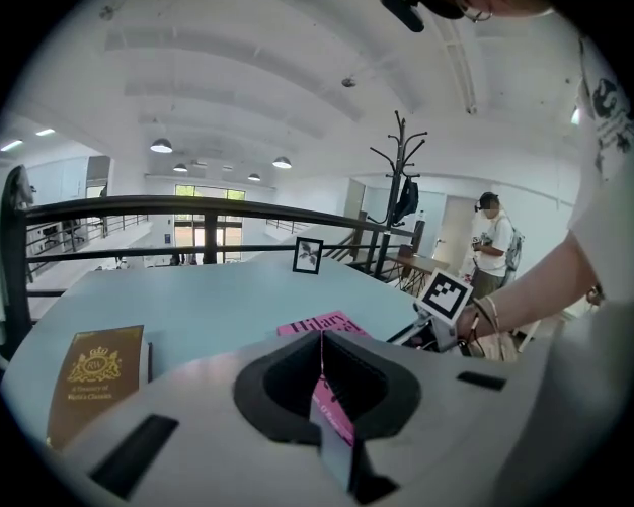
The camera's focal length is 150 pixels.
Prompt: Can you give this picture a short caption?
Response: A gripper reaches over a pale table with books on it in a bright, white-walled room.

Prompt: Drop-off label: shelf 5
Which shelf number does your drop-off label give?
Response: Shelf 5.

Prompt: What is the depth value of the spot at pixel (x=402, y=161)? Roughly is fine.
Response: Around 78 centimetres.

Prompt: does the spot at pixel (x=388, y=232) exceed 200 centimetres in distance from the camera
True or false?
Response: False.

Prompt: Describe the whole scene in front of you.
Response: I'm looking over a pale blue-green table with a couple of books and a small black-and-white marker on it, with my gripper in the foreground. Someone's arm reaches in from the right, and a person in a cap and white T-shirt stands further back. Behind the table are a black railing, a coat stand and a large white room with hanging lamps.

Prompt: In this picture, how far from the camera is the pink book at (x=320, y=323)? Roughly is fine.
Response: Around 31 centimetres.

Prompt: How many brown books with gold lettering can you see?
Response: There is one brown book with gold lettering.

